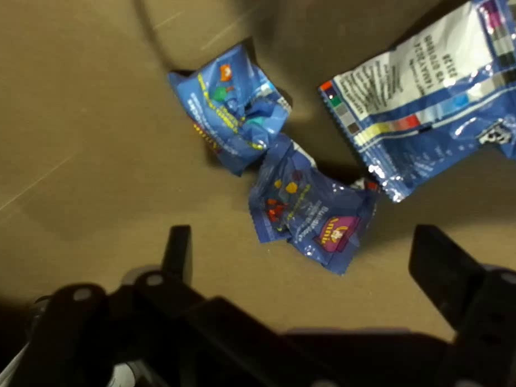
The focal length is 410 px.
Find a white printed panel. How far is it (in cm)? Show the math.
Position in the image: (422, 65)
Edge pixels: (403, 42), (431, 92)
Size in pixels = √((431 - 403)² + (92 - 42)²) = 57 px
Physical size ≈ 2.4 cm
Depth = focal length × physical size / size in pixels = 410 × 2.4 / 57 = 17.3 cm
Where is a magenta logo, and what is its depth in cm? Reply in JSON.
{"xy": [337, 233], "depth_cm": 22.5}
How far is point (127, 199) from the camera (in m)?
0.305
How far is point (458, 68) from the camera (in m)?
0.157
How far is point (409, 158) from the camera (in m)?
0.189
